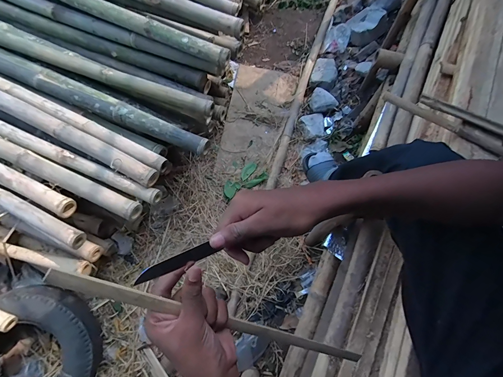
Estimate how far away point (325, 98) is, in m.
1.532
